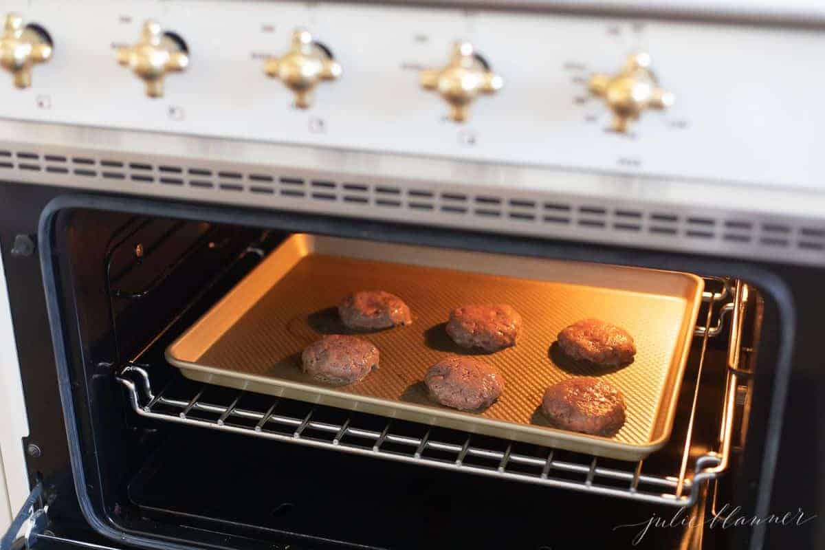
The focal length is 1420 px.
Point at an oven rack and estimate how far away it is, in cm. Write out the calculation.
Position in the image: (469, 446)
Edge pixels: (132, 406), (731, 431)
Apparent span = √((731 − 132)² + (431 − 406)²) = 600 px
True span ≈ 53.0 cm
Distance from the camera = focal length × true span ÷ apparent span = 1420 × 53.0 ÷ 600 = 125.4 cm
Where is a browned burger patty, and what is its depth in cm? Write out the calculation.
Position in the image: (585, 405)
Edge pixels: (542, 399), (623, 412)
Apparent span = √((623 − 542)² + (412 − 399)²) = 82 px
True span ≈ 7.3 cm
Distance from the camera = focal length × true span ÷ apparent span = 1420 × 7.3 ÷ 82 = 126.4 cm
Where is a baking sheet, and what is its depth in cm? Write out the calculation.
Position in the image: (430, 292)
Edge pixels: (170, 346), (685, 350)
Apparent span = √((685 − 170)² + (350 − 346)²) = 515 px
True span ≈ 51.4 cm
Distance from the camera = focal length × true span ÷ apparent span = 1420 × 51.4 ÷ 515 = 141.7 cm
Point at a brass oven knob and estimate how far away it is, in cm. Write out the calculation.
Position in the image: (462, 80)
Edge pixels: (425, 89), (488, 67)
Apparent span = √((488 − 425)² + (89 − 67)²) = 67 px
True span ≈ 4.6 cm
Distance from the camera = focal length × true span ÷ apparent span = 1420 × 4.6 ÷ 67 = 97.5 cm
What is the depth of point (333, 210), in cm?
105.4
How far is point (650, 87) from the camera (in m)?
0.94
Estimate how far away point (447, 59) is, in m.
0.98
